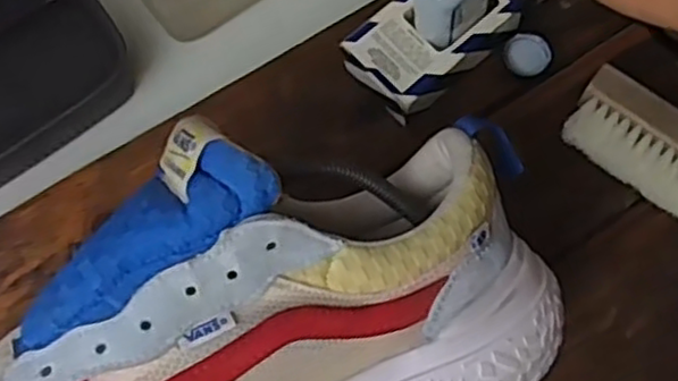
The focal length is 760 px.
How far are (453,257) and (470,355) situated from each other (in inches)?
1.58

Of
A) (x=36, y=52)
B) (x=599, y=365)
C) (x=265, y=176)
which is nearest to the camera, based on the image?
(x=265, y=176)

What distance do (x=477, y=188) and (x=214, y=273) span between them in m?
0.114

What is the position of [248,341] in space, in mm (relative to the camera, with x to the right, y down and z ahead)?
(-32, 55, 294)

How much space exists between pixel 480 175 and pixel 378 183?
0.155 feet

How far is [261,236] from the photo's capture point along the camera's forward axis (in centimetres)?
29.1

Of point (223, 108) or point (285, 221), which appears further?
point (223, 108)

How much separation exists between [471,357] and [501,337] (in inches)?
0.63

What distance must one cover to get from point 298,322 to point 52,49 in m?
0.313

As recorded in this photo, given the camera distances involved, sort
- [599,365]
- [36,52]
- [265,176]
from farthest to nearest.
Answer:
[36,52]
[599,365]
[265,176]

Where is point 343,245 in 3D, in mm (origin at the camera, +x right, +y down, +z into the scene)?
(3, 21, 304)

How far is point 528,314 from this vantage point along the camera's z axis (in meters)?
0.327

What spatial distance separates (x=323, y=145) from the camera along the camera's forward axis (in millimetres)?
441

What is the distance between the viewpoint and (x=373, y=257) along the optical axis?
1.000 feet

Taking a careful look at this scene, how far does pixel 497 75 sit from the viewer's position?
1.464 ft

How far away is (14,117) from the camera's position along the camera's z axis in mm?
527

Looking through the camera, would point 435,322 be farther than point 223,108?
No

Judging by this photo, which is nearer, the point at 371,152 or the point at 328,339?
the point at 328,339

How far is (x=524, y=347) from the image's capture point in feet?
1.061

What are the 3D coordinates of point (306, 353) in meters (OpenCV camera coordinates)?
(-0.011, 0.061, 0.299)

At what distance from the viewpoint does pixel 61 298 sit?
294mm

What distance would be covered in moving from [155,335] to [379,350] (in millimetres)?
84

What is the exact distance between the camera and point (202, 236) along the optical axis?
291 mm
